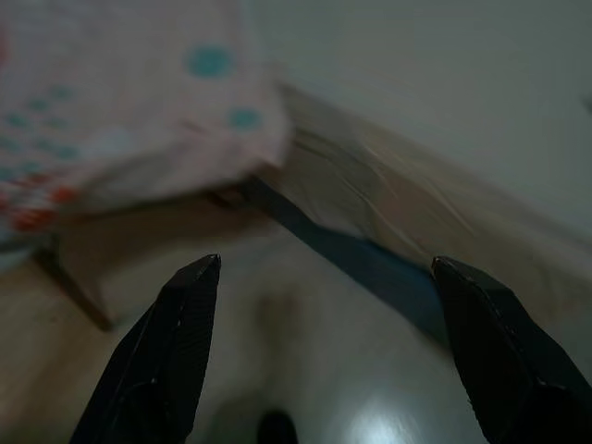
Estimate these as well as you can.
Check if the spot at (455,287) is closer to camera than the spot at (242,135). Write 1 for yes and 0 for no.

1

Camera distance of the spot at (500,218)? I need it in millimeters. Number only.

371

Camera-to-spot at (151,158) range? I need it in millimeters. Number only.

308

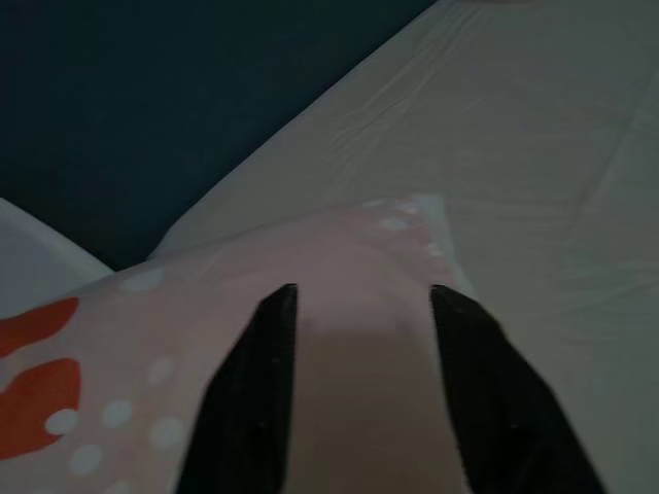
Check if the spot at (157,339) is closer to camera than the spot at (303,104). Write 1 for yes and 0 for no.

1

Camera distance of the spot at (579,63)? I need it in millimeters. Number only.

527

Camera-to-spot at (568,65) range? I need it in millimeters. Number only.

529

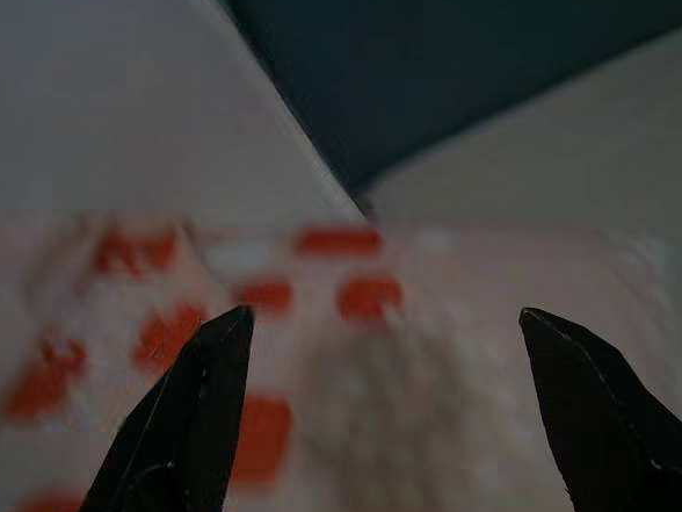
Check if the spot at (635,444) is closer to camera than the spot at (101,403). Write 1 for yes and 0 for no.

1

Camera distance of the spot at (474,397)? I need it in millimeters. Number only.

261

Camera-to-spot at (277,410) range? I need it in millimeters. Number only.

274

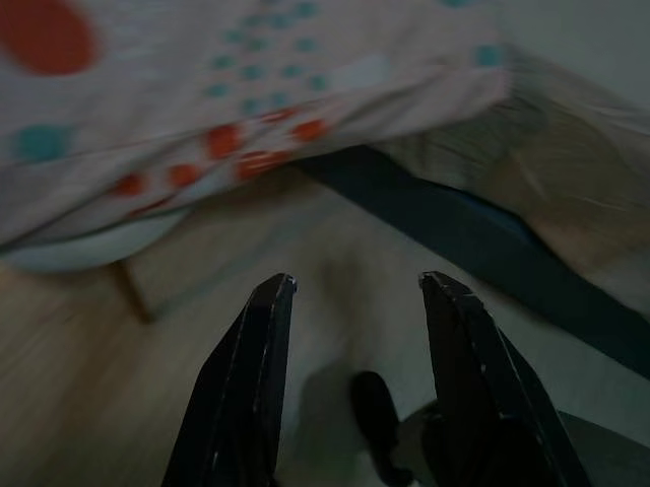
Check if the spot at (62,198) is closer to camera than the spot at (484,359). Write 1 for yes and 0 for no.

0

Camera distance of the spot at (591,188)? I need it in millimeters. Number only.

520

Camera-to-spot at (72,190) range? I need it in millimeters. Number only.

256

